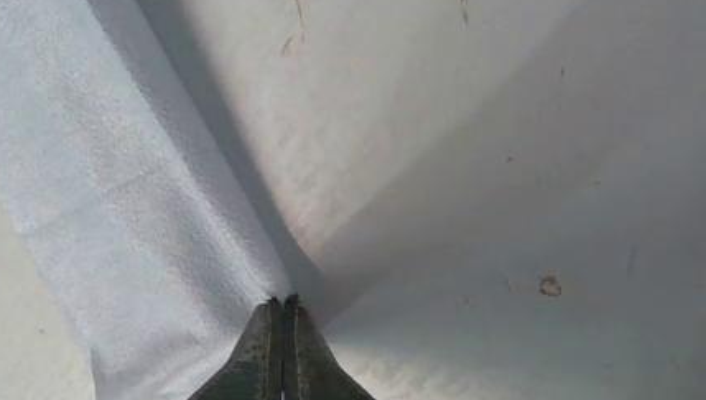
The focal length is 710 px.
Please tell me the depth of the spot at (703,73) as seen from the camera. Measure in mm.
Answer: 115 mm from the camera.
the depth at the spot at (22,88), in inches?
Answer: The spot at (22,88) sits about 6.0 in away.
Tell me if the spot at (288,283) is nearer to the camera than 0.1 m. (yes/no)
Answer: No
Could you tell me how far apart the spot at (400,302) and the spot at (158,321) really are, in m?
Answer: approx 0.059 m
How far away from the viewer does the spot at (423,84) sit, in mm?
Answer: Looks like 128 mm.
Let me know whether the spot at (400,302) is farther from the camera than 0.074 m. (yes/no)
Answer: Yes
